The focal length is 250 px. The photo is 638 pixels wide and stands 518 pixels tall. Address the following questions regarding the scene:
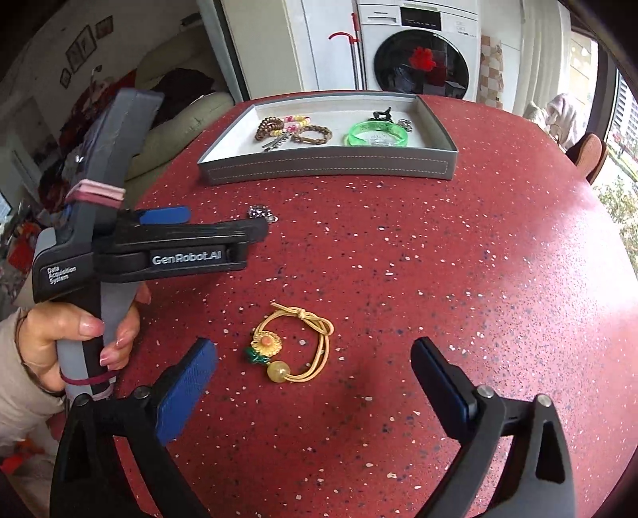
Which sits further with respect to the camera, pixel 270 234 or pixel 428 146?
pixel 428 146

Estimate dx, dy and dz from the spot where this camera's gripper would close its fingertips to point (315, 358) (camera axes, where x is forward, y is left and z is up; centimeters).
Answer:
(1.3, -0.1, -1.6)

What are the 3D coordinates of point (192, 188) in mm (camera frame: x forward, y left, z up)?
(288, 161, 112)

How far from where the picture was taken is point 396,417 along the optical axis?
0.385 feet

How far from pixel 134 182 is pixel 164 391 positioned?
131.7 centimetres

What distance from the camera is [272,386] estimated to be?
0.14 meters

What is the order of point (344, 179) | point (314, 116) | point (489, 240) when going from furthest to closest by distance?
point (314, 116) > point (344, 179) > point (489, 240)

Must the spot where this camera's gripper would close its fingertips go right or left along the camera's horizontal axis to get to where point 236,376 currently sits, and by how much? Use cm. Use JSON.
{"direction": "left", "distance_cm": 5.1}

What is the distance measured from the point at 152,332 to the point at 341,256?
0.17m

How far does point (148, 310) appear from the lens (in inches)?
7.38

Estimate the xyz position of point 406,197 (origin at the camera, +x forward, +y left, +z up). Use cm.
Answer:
(21.1, -8.8, 7.0)

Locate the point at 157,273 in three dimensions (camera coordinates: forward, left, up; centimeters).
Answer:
(10.2, 7.5, -0.1)

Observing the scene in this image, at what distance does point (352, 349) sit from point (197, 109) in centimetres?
109.3

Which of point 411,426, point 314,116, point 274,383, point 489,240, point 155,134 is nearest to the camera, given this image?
point 411,426

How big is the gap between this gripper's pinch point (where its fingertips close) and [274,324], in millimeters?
43

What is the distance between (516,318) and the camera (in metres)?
0.13

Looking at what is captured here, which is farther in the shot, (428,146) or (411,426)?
(428,146)

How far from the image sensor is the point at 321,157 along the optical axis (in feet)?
0.74

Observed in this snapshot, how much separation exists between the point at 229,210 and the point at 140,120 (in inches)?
6.33

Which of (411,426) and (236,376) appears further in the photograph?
(236,376)

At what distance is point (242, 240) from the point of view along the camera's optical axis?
12.5cm

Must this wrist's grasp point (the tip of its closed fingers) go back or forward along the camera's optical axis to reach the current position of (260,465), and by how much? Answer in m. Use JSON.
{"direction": "back", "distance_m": 0.018}

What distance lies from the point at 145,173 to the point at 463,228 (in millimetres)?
1264

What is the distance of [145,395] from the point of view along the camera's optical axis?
63mm

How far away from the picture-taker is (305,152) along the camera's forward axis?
221mm

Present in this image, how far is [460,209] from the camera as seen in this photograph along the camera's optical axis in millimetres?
194

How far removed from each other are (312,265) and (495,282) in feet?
0.48
